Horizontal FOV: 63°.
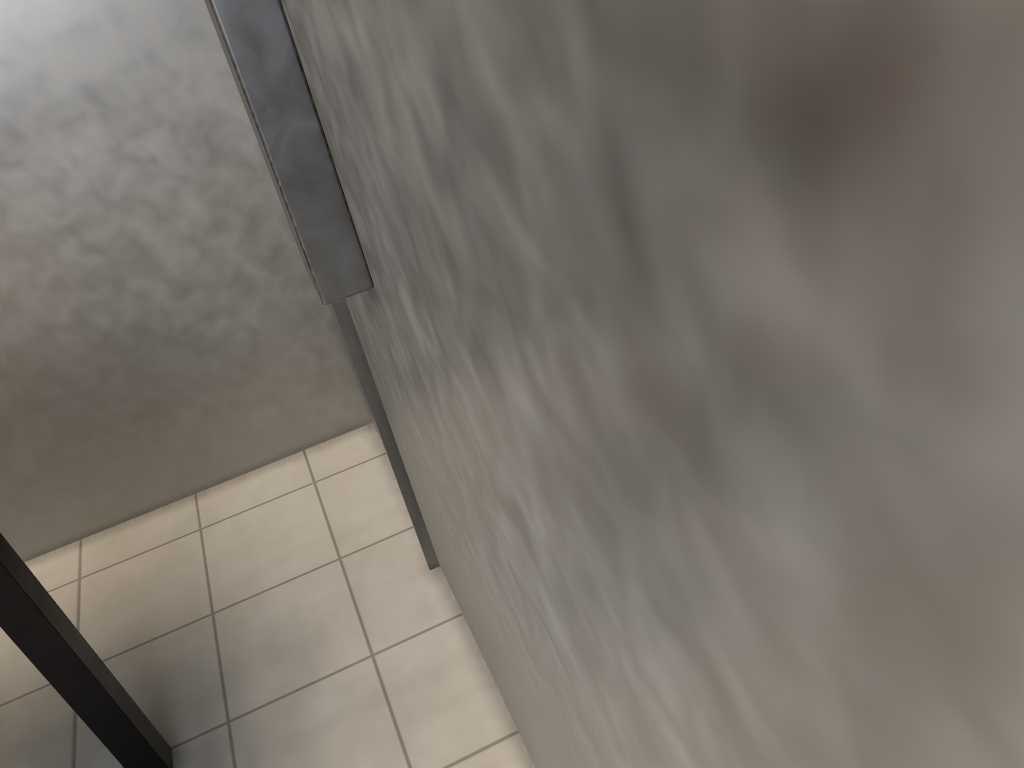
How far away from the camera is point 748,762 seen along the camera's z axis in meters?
0.32

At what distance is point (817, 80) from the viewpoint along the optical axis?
0.472 feet

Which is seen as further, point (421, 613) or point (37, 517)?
point (37, 517)

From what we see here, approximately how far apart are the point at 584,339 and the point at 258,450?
205.6 centimetres

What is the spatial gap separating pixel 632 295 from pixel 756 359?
2.50 inches

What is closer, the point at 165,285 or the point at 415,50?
the point at 415,50

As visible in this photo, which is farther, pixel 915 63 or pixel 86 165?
pixel 86 165

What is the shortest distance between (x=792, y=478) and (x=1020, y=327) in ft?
0.29

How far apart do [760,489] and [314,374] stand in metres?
2.05

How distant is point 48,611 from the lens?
4.312 ft

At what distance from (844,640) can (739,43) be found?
0.478 feet

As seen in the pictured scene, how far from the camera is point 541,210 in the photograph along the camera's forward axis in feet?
1.00

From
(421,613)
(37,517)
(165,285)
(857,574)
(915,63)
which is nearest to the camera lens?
(915,63)

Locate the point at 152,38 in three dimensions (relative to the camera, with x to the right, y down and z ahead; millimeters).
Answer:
(-715, -687, 1670)

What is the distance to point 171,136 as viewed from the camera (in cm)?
177.3

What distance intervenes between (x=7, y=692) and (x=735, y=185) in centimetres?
210.5

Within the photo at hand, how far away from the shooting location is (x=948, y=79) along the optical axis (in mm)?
119

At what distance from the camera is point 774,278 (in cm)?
17.9

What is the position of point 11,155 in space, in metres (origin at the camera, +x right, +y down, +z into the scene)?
(-1.000, -0.457, 1.678)

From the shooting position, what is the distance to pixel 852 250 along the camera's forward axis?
0.500ft

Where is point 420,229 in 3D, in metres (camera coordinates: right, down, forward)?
(-0.059, -0.100, 0.543)

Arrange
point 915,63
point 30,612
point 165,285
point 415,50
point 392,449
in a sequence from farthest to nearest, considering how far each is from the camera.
point 165,285 > point 392,449 > point 30,612 > point 415,50 > point 915,63

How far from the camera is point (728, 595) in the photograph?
0.28 meters
